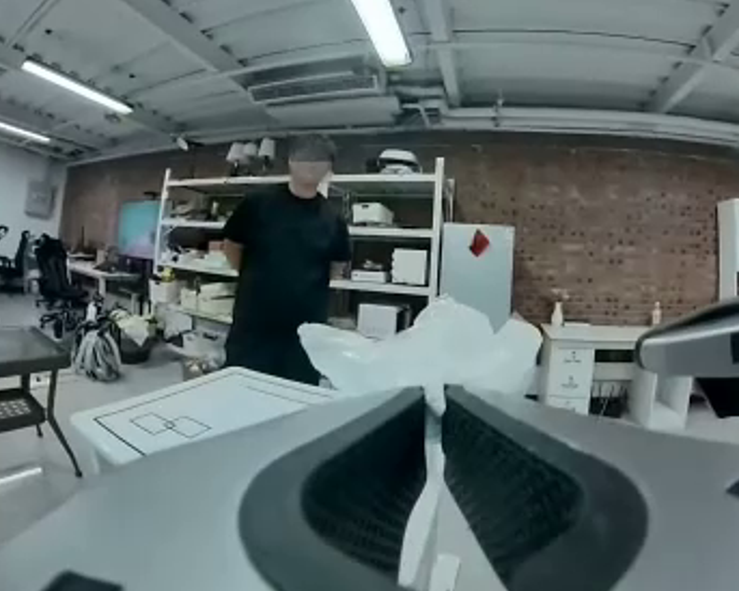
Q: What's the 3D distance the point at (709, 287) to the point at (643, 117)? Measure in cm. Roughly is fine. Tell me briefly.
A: Around 175 centimeters.
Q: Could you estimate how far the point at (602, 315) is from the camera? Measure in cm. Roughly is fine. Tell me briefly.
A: About 249 centimeters.
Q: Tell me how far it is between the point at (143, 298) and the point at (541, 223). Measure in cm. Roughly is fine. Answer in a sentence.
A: I get 479 centimeters.
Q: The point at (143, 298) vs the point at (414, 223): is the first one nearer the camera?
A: No
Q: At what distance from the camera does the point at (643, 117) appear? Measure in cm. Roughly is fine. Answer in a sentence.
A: It's 183 centimeters away.
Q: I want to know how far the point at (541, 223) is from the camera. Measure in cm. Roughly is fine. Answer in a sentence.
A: It's roughly 261 centimeters from the lens.
